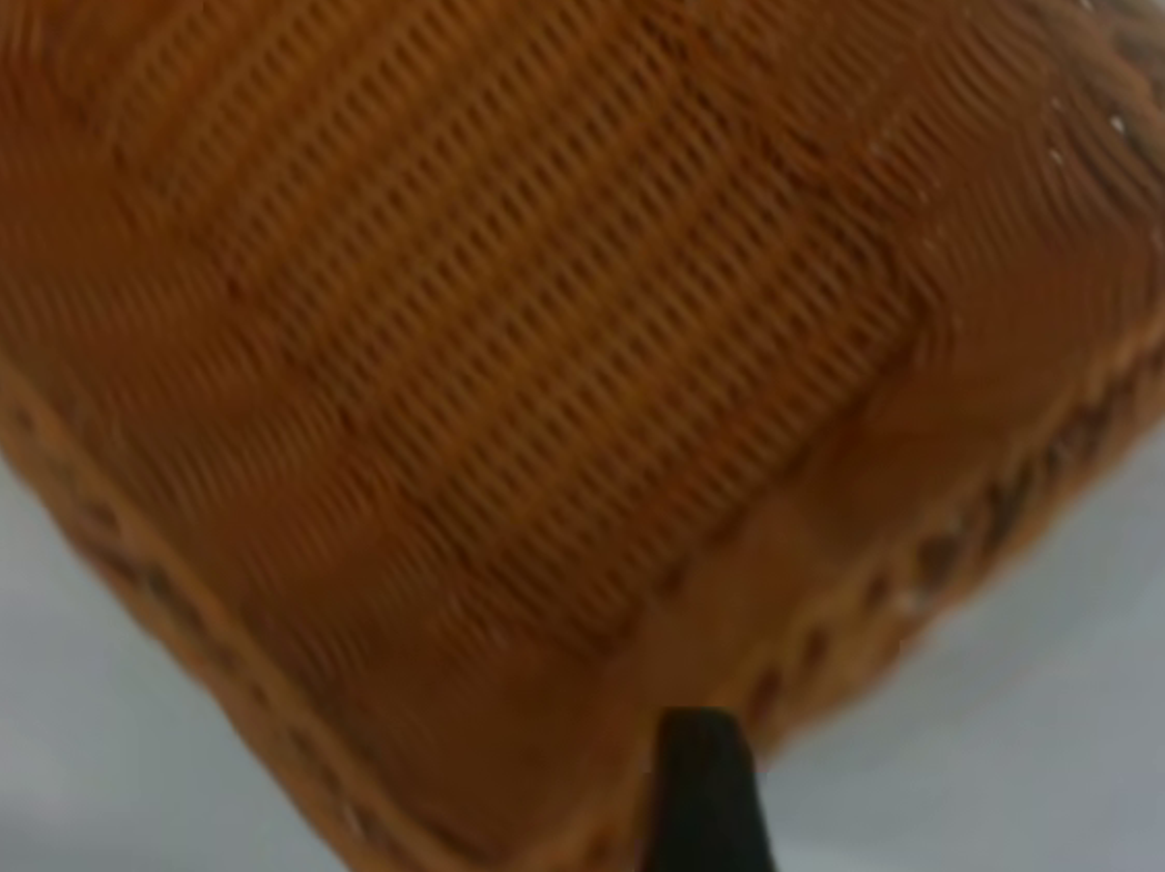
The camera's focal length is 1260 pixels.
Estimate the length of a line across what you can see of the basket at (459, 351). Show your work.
Physical size ≈ 19.7 cm
Opposite edges: (9, 459), (1120, 459)
Size in pixels = 1120 − 9 = 1111 px
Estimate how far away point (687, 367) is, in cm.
30.2
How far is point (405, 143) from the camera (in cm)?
31.4
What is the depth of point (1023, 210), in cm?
25.4
